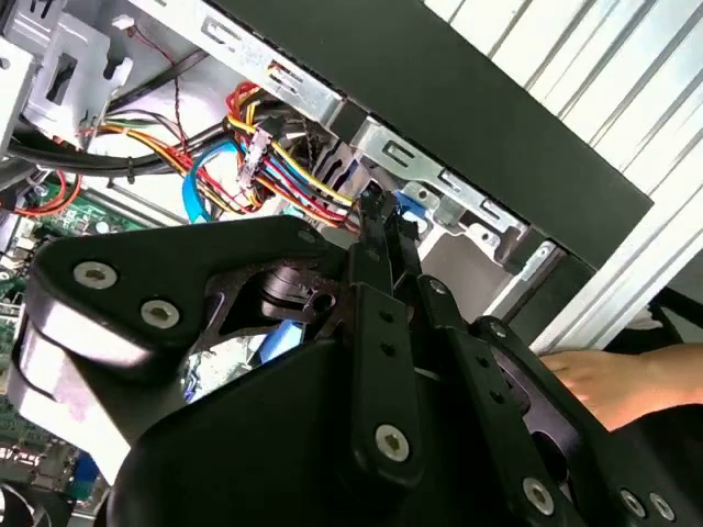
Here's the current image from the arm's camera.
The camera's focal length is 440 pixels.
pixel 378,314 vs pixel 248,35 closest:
Pixel 378,314
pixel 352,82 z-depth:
0.141 metres
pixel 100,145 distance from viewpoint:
0.291 metres
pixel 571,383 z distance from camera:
0.422 metres
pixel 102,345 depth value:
0.065 metres
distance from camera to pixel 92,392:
0.065 metres
